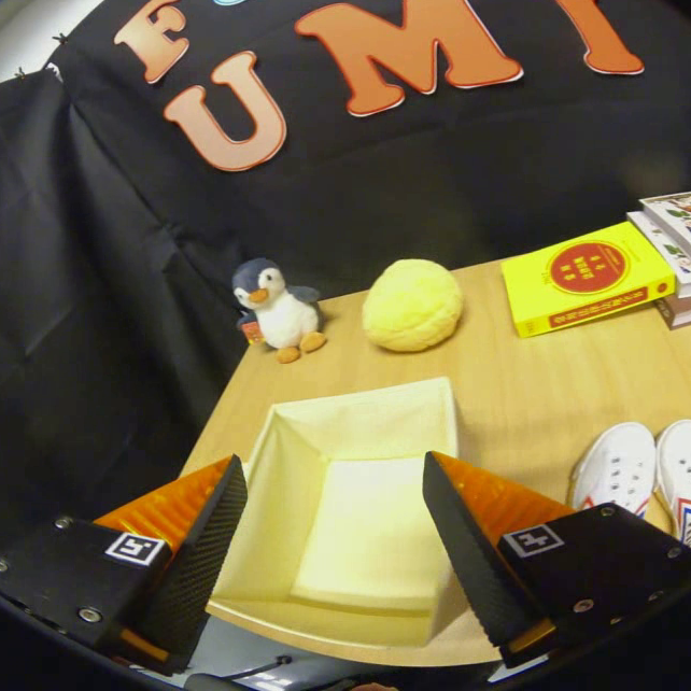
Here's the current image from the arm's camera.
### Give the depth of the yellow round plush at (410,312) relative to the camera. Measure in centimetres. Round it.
approx. 52 centimetres

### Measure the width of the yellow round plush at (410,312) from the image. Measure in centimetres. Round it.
approx. 15 centimetres

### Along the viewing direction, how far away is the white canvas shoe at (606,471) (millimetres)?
approx. 240 millimetres

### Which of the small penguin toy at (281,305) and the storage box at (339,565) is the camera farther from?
the small penguin toy

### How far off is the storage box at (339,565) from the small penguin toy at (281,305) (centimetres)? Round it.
approx. 51 centimetres

